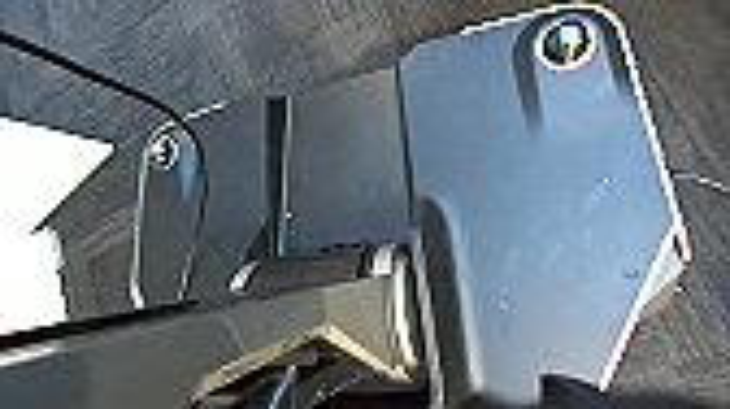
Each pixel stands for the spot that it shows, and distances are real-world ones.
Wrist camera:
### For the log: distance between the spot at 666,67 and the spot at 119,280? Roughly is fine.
~50 inches

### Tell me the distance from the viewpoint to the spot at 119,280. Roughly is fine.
~39 inches

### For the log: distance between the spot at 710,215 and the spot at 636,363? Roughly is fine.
~11 inches

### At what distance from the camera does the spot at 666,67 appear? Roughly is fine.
~25 inches

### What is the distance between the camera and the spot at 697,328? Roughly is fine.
~23 inches

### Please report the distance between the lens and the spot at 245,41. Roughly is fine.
~36 inches

